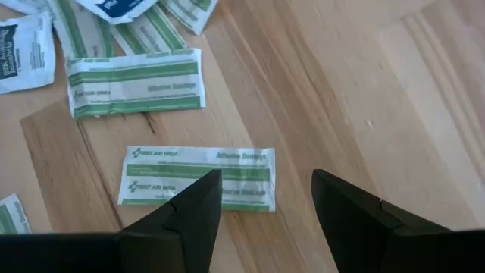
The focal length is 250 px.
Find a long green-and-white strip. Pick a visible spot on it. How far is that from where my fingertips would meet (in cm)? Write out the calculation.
Where the fingertips would meet: at (271, 178), depth: about 10.9 cm
Long green-and-white strip: at (147, 35), depth: about 14.8 cm
Forward = object depth - fingertip depth = 14.8 - 10.9 = 3.9 cm
Right of the fingertips: about -7.1 cm
Down from the fingertips: about -8.0 cm
Distance = sqrt(forward^2 + right^2 + down^2) = sqrt(3.9^2 + (-7.1)^2 + (-8.0)^2) = 11.4 cm
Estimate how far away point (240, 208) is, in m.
0.134
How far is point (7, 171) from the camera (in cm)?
15.2
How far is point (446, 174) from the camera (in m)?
0.126
